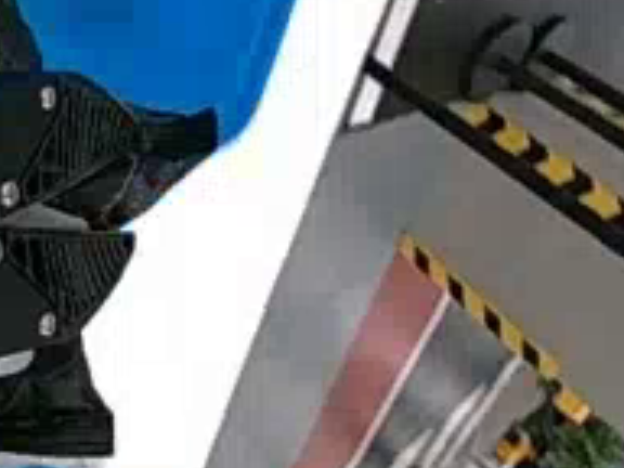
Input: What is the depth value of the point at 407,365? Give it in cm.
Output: 426.5 cm
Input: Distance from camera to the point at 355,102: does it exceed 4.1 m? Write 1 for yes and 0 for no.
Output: 0
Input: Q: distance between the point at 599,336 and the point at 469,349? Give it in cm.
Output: 289.0 cm
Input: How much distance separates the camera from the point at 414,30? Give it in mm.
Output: 2007 mm
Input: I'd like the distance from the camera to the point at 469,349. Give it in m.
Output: 5.249 m
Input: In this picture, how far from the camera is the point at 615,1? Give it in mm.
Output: 2963 mm
